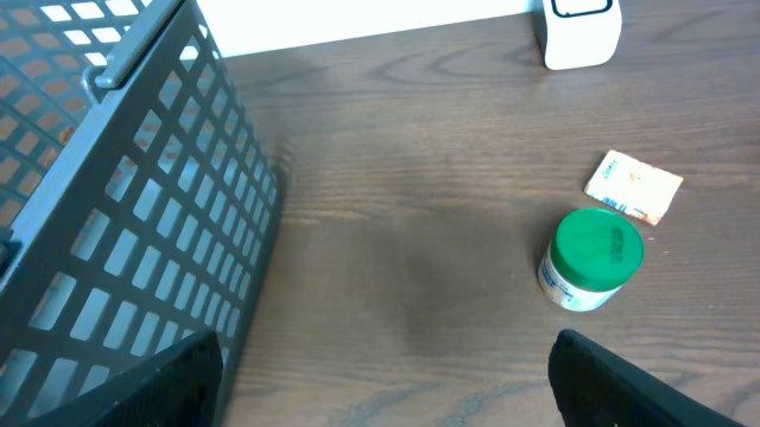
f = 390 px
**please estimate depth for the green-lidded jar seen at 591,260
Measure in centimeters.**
30.3 centimeters.

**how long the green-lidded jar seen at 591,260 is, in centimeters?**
close to 9.7 centimeters

